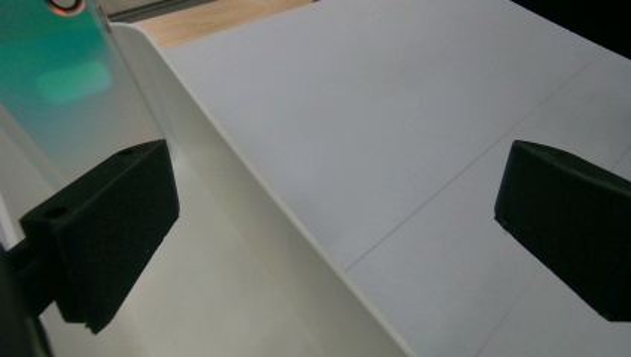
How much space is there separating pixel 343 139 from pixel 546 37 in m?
0.39

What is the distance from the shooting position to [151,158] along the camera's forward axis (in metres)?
0.08

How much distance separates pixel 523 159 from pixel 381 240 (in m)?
0.17

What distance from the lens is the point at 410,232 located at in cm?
25.0

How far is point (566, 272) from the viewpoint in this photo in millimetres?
71

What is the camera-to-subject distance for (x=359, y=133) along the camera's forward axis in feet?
1.00

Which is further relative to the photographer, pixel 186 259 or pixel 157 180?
pixel 186 259

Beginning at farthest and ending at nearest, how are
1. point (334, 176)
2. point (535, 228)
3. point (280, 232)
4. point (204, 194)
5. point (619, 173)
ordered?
point (619, 173)
point (334, 176)
point (204, 194)
point (280, 232)
point (535, 228)

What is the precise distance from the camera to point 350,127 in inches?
12.10

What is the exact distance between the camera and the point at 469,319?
0.712 feet

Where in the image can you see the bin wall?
[246, 201]

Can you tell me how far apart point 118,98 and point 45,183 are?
0.237 ft

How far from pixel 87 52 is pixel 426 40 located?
37.1 centimetres

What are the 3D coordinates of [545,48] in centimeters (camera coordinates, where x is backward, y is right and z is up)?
(-44.4, 31.9, 18.1)

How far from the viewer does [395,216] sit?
25.6cm

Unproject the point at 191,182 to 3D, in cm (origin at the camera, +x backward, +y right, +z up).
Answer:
(-24.9, -9.6, -0.3)

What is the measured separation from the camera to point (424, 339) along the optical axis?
206 millimetres

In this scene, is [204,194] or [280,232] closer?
[280,232]
